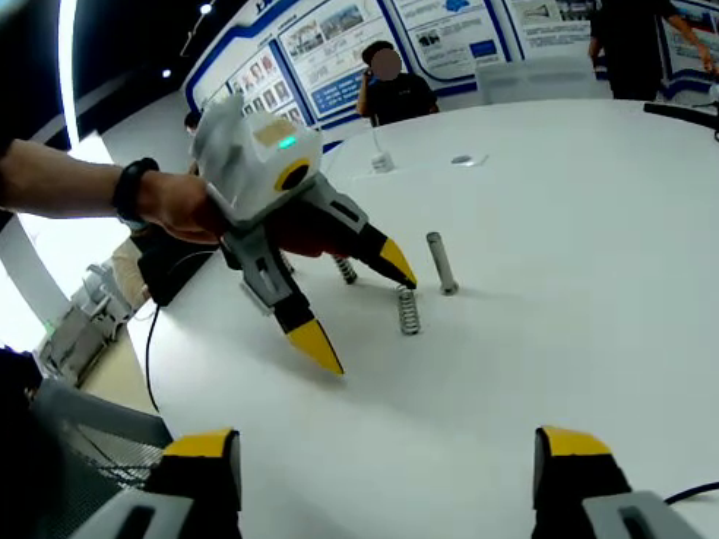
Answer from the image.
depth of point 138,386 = 197.0 centimetres
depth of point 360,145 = 100.7 centimetres
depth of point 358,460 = 16.9 centimetres
